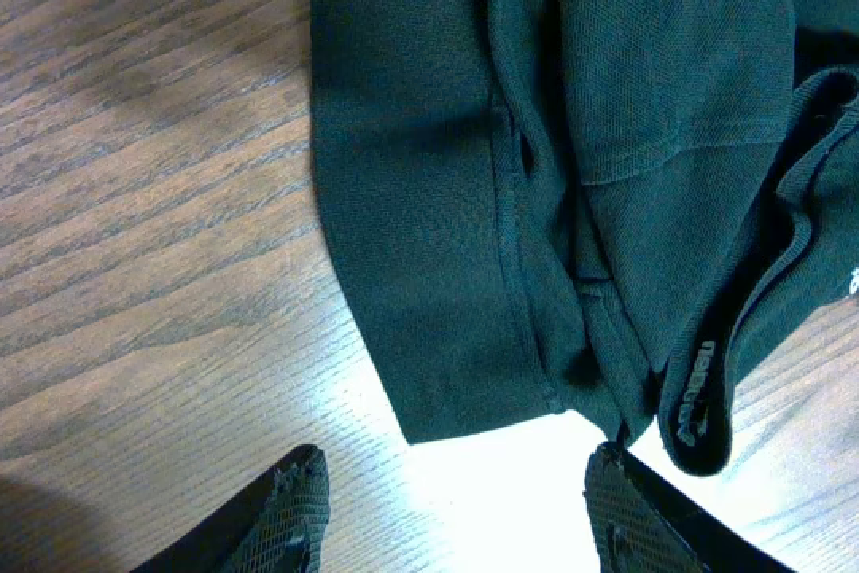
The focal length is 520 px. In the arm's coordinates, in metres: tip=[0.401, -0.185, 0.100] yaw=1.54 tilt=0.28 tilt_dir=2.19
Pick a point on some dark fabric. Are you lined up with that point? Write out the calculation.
Dark fabric: at (622, 175)
Where the gripper would land: (393, 300)
Offset right in the picture ≈ 0.069 m
Offset up in the picture ≈ 0.047 m
Picture right, in the arm's axes = (cos(yaw), sin(yaw)) = (cos(1.54), sin(1.54)) = (0.031, 1.000)
Picture up, in the arm's axes = (-sin(yaw), cos(yaw)) = (-1.000, 0.031)
Move = offset right * picture right + offset up * picture up = 0.069 * (0.031, 1.000) + 0.047 * (-1.000, 0.031) = (-0.045, 0.070) m
Target = tip + move = (0.401, -0.185) + (-0.045, 0.070) = (0.356, -0.115) m
Length of the move = sqrt((-0.045)^2 + 0.070^2) = 0.083 m
Lined up (within 0.02 m)? 0.083 >= 0.02, so no
